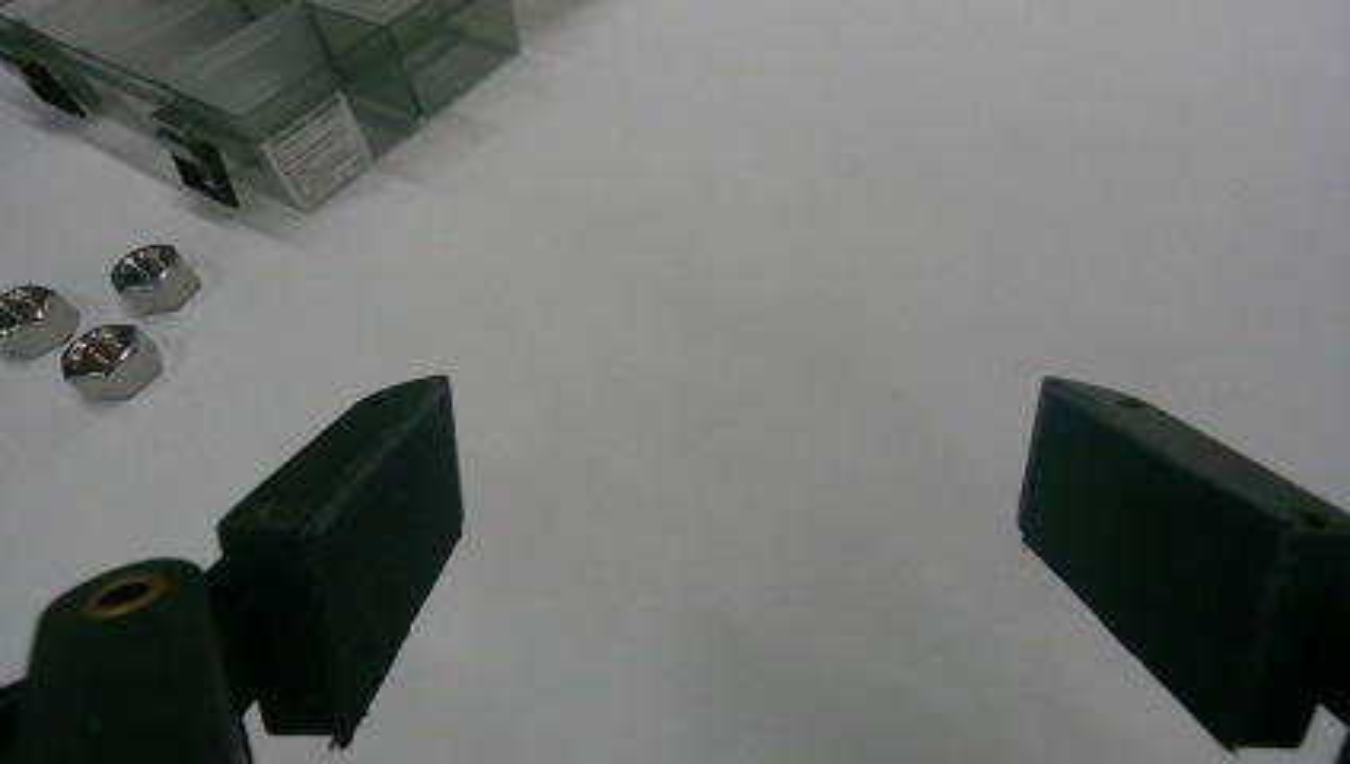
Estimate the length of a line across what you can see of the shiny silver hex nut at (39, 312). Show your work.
True size ≈ 2.1 cm
Edges: (39, 288), (39, 354)
Size in the image = 354 - 288 = 66 px
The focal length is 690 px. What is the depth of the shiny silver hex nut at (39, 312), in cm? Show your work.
Distance = focal length × true size / size in the image = 690 × 2.1 / 66 = 22.0 cm
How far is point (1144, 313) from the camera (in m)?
0.197
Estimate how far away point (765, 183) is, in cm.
24.3
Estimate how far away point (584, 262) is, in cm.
22.7
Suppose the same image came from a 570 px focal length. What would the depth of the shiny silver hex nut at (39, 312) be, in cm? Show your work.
Distance = focal length × true size / size in the image = 570 × 2.1 / 66 = 18.1 cm
